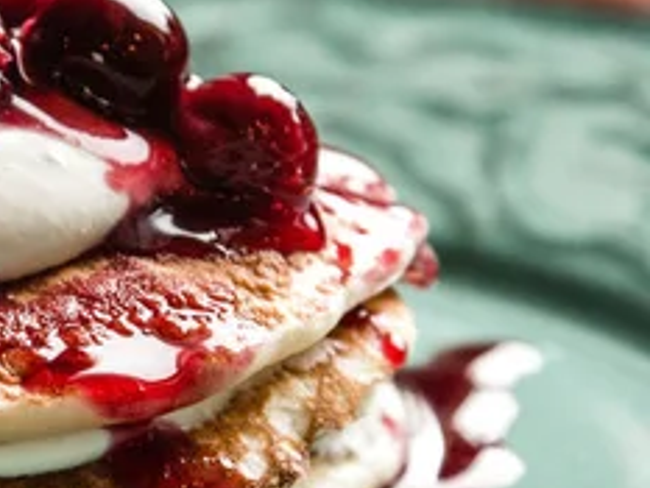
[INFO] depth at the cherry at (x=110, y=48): 469 millimetres
